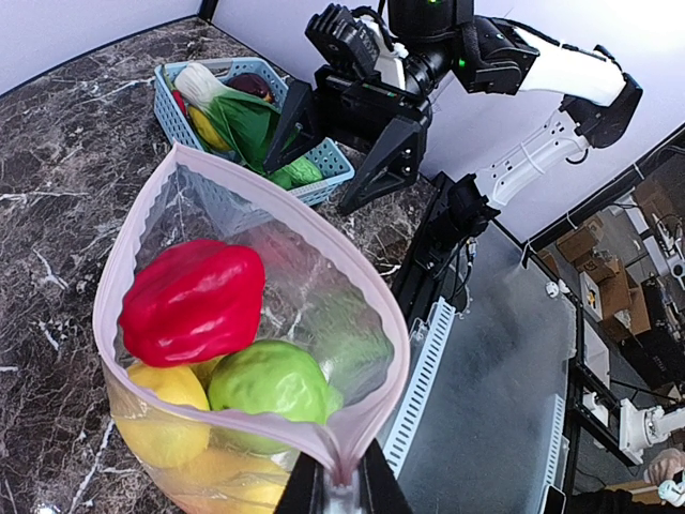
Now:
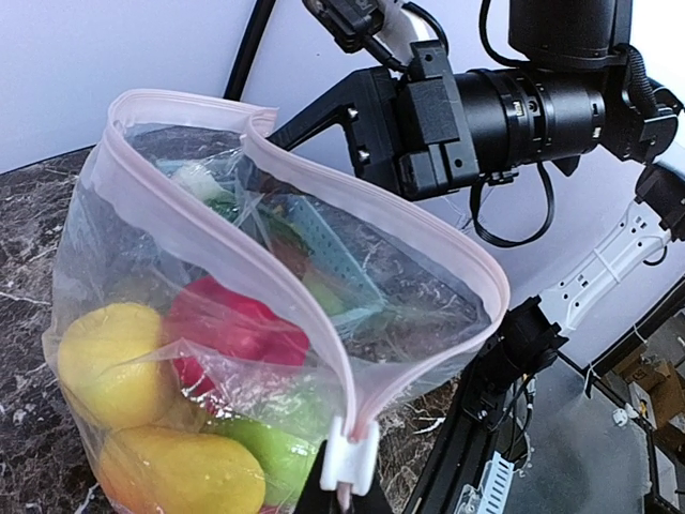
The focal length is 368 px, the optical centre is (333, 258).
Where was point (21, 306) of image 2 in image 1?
[64, 200]
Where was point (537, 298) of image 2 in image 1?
[474, 175]
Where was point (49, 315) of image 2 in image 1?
[89, 202]
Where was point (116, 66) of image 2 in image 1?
out of view
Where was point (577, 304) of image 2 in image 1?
[502, 183]
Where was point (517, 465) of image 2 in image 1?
[458, 309]
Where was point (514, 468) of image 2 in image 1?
[455, 311]
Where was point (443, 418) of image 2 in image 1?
[399, 265]
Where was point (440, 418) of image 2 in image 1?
[396, 265]
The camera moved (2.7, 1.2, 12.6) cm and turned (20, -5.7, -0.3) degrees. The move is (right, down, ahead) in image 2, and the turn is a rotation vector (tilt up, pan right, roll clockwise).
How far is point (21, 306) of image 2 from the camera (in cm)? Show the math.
In image 1: (64, 200)
Lens distortion: too large to triangulate
Depth ≈ 29.4 cm
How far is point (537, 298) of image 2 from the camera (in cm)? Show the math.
In image 1: (474, 175)
Lens distortion: too large to triangulate
Depth ≈ 42.1 cm
